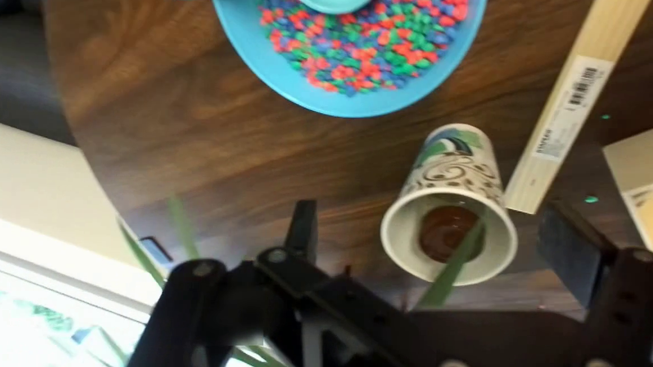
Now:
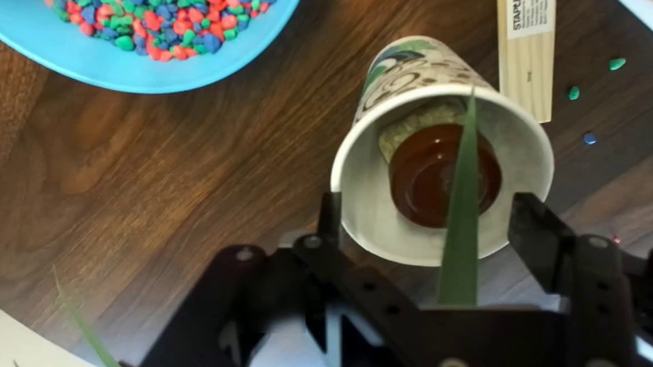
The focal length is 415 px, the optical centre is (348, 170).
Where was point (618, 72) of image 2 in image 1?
[589, 204]
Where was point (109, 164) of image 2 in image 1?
[227, 110]
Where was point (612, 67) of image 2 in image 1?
[587, 199]
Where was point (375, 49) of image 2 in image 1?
[442, 122]
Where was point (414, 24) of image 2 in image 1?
[476, 119]
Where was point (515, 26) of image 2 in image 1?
[538, 150]
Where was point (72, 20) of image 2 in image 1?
[271, 38]
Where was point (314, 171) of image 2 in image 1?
[362, 176]
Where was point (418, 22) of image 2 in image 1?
[479, 119]
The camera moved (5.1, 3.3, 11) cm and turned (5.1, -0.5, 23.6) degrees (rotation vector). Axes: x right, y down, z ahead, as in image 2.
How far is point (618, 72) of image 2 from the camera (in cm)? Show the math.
In image 1: (589, 204)
Lens distortion: small
With the camera's turn undone = (589, 204) rotated by (-5.1, 0.5, -23.6) degrees = (595, 140)
Disparity in y = 140 - 72 = 68 px
Pixels from centre = 140 - 170 = -30 px
Depth = (focal length × move down - pixels from centre × move ahead) / disparity = (415 × 3.3 - (-30) × 11) / 68 = (1369.5 - (-330)) / 68 = 1699.5 / 68 = 25.0 cm
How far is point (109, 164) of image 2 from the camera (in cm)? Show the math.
In image 1: (227, 110)
Lens distortion: small
With the camera's turn undone = (227, 110) rotated by (-5.1, 0.5, -23.6) degrees = (225, 199)
Disparity in x = 225 - 109 = 116 px
Pixels from centre = 225 - 348 = -123 px
Depth = (focal length × move right - pixels from centre × move ahead) / disparity = (415 × 5.1 - (-123) × 11) / 116 = (2116.5 - (-1353)) / 116 = 3469.5 / 116 = 29.9 cm
